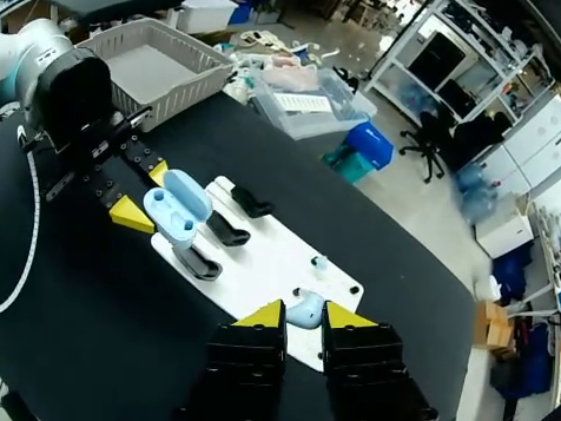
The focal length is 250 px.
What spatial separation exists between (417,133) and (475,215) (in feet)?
3.933

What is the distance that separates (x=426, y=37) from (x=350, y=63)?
3.965ft

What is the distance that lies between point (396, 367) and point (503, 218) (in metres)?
2.751

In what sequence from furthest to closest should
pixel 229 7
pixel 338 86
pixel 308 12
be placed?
pixel 308 12, pixel 229 7, pixel 338 86

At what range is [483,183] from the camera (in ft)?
6.944

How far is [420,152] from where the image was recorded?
2.426 metres

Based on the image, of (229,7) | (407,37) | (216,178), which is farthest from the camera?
(407,37)

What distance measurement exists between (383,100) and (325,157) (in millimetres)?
1959

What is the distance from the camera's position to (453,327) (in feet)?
1.380

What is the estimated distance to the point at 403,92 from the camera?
8.498 ft

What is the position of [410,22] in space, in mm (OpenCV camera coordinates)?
(1527, -2332, 2095)

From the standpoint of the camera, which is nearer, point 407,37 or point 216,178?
point 216,178

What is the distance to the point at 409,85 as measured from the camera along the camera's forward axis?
249.1 cm

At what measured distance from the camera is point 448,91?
83.93 inches

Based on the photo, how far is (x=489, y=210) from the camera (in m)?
1.938

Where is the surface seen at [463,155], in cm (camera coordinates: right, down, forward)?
(216.9, -67.1, 232.9)

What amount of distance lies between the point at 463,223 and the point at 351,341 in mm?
2814

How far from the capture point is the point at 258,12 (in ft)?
8.275

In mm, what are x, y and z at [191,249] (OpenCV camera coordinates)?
(-110, 48, 291)

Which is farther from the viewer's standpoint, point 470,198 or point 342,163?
point 470,198

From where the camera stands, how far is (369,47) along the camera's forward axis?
377.1cm

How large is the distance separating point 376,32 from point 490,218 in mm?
4299
